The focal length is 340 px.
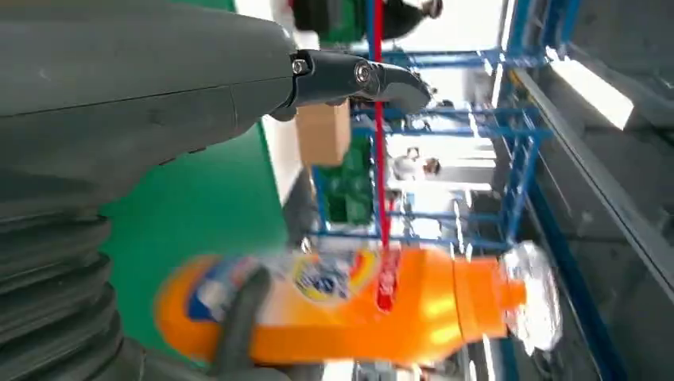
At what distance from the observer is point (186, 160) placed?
0.515 metres
